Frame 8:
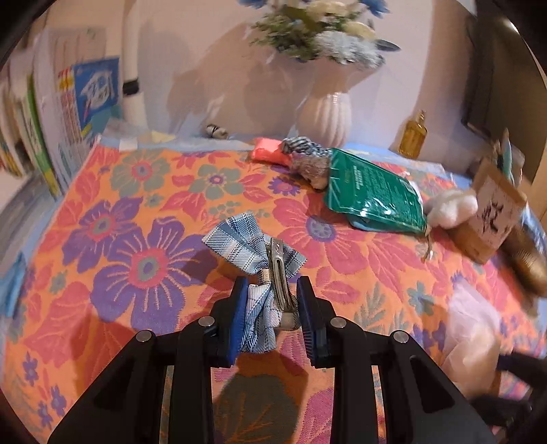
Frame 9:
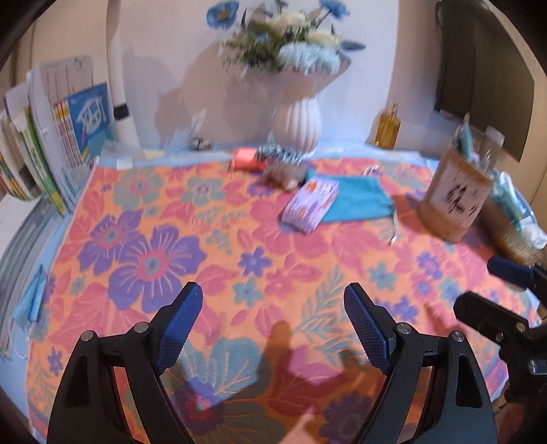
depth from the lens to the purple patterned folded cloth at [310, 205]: 235 millimeters
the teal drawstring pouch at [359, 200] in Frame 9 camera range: 279 millimeters
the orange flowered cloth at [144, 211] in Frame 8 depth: 197 millimeters
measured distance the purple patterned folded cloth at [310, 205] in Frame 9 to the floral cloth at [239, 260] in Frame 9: 99 millimeters
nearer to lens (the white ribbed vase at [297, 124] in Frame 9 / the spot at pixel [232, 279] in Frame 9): the spot at pixel [232, 279] in Frame 9
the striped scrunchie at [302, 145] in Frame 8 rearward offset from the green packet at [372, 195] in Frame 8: 47 millimeters
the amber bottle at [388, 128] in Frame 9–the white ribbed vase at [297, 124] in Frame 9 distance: 293 millimeters
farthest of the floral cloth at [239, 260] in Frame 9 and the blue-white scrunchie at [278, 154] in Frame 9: the blue-white scrunchie
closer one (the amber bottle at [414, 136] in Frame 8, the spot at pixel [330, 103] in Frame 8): the spot at pixel [330, 103] in Frame 8
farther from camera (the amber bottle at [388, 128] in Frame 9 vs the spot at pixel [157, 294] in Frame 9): the amber bottle at [388, 128] in Frame 9
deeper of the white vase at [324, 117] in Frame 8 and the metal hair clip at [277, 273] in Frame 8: the white vase
